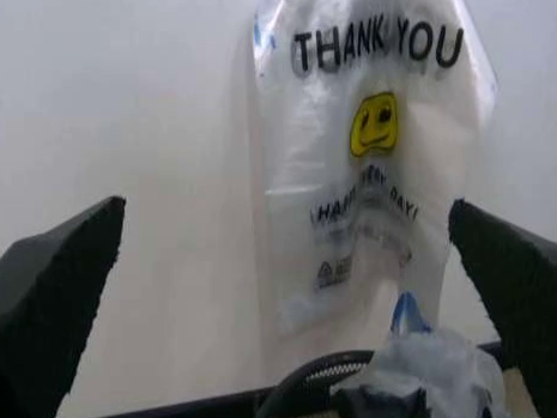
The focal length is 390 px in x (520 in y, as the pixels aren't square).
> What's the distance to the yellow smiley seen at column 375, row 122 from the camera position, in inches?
19.3 inches
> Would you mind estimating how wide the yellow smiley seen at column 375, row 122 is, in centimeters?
5.5 centimeters
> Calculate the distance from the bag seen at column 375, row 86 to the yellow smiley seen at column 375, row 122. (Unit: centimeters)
3.7 centimeters
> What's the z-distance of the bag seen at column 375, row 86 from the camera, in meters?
0.467 meters
